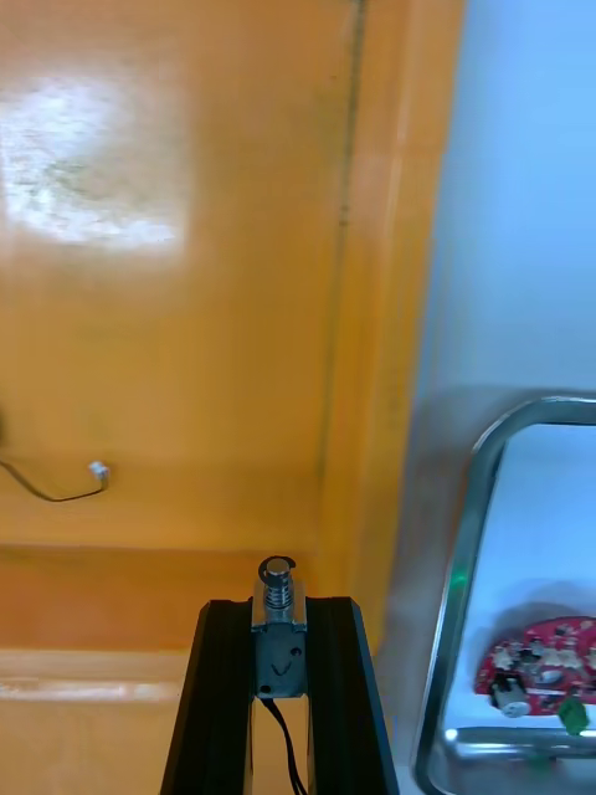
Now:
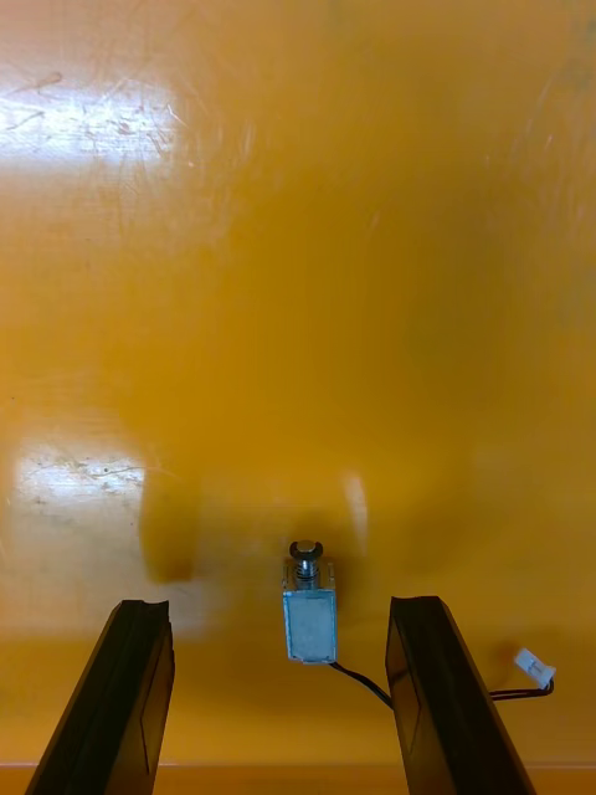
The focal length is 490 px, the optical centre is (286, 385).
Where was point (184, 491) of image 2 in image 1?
out of view
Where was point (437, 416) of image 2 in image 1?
[22, 334]
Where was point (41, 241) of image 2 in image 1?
out of view
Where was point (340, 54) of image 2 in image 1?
out of view
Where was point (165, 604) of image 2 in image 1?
out of view
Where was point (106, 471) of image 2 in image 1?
out of view
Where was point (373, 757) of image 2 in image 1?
[43, 539]
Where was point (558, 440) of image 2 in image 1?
[76, 346]
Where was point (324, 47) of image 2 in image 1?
out of view
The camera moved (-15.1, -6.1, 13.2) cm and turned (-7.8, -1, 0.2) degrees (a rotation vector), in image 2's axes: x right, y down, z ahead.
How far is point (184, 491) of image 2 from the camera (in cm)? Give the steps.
Match in image 1: out of view, so can't triangulate
Estimated depth ~ 10.1 cm
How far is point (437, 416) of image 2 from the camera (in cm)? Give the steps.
Match in image 1: (22, 334)
Lens distortion: small
Without the rotation = (22, 334) rotated by (7.8, 1, -0.2) degrees = (27, 267)
Parallax in x = 27 - 437 = -410 px
Pixels from centre = 27 - 286 = -259 px
Depth = (focal length * move right - pixels from centre * move ahead) / parallax = (490 * (-15.1) - (-259) * 13.2) / (-410) = (-7399 - (-3418.8)) / (-410) = -3980.2 / (-410) = 9.7 cm
